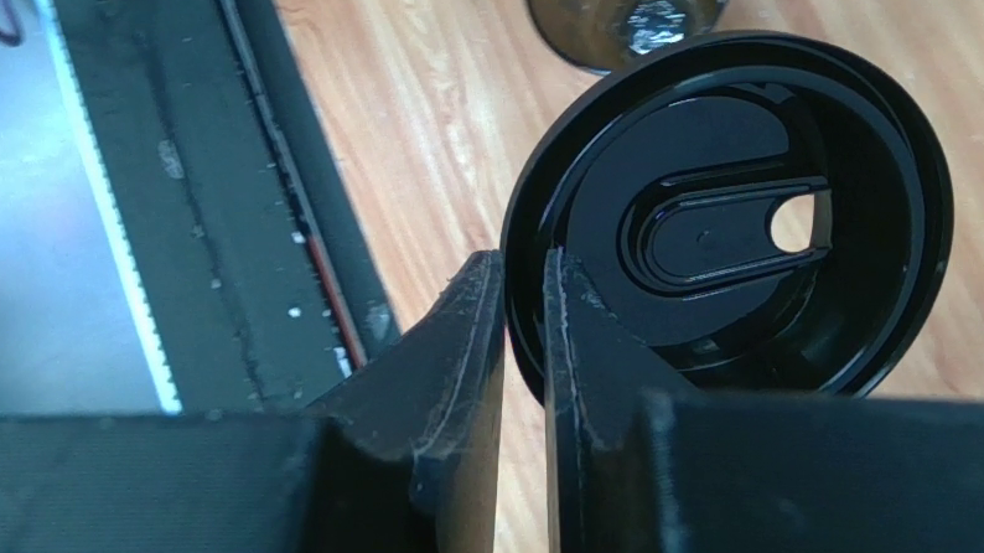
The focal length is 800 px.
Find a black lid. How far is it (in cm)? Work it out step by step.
Location: (749, 122)
Edges: (505, 217), (951, 210)
Apparent size = sqrt((951 - 505)^2 + (217 - 210)^2) = 446 px
Actual size: about 8.4 cm
Depth = focal length * actual size / apparent size = 800 * 8.4 / 446 = 15.1 cm
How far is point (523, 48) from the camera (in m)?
0.444
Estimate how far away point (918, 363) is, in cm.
37.2
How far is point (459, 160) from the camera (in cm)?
45.1
